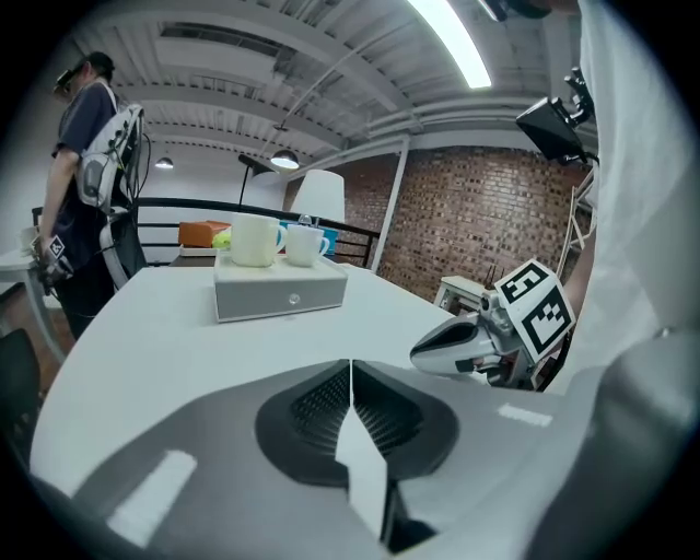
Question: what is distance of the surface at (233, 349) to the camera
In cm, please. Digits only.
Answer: 17.6

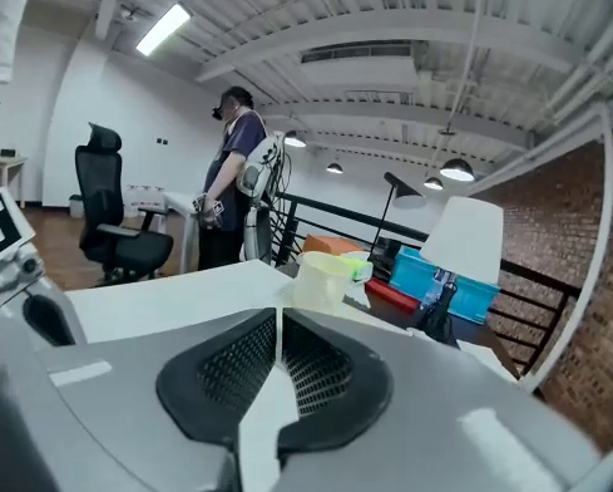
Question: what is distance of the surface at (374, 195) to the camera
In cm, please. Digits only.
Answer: 511.9

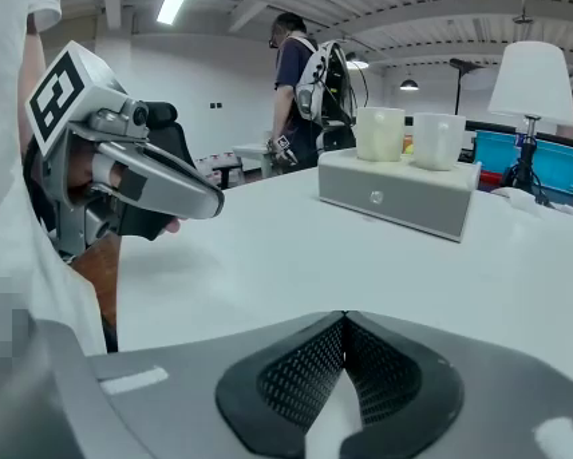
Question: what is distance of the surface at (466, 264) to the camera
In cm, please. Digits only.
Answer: 15.5

